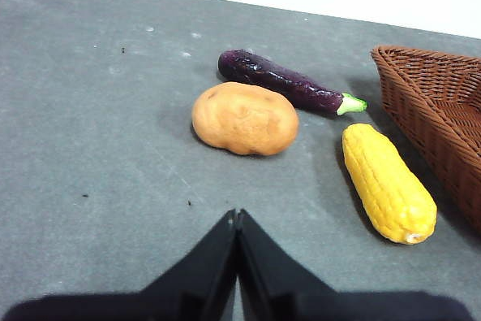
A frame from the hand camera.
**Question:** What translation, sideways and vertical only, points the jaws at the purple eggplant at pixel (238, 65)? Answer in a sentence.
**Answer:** I'd say 0.003m to the right and 0.013m up.

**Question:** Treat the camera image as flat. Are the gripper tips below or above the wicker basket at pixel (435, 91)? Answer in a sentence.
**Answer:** In the camera image, the gripper tips are below the wicker basket at pixel (435, 91).

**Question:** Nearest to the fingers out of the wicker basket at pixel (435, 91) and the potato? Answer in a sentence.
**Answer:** Closest is the potato.

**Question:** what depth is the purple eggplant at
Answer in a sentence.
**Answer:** Its depth is about 0.410m.

